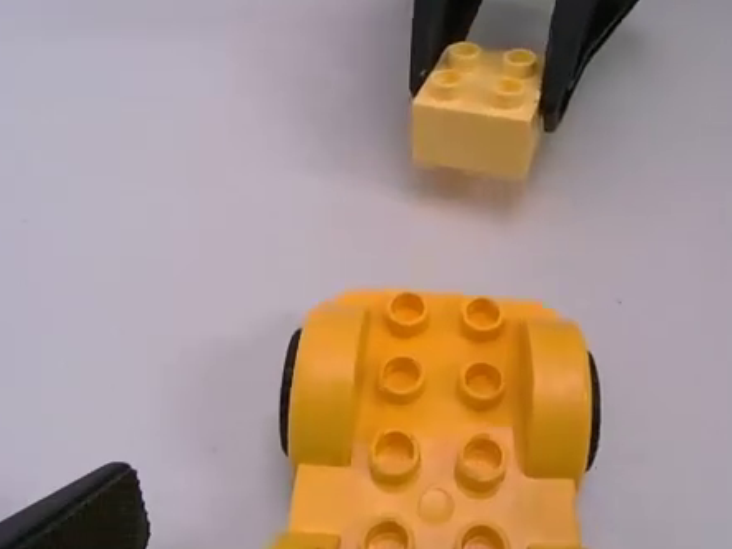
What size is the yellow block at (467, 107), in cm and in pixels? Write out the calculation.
True span ≈ 3.3 cm
Opposite edges: (414, 100), (537, 117)
Apparent span = √((537 − 414)² + (117 − 100)²) = 124 px
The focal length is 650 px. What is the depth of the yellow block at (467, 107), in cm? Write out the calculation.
Distance from the camera = focal length × true span ÷ apparent span = 650 × 3.3 ÷ 124 = 17.3 cm
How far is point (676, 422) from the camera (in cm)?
15.3
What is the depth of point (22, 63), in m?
0.22
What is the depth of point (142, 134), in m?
0.20
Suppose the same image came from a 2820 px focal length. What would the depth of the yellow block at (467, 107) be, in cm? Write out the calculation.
Distance from the camera = focal length × true span ÷ apparent span = 2820 × 3.3 ÷ 124 = 75.0 cm
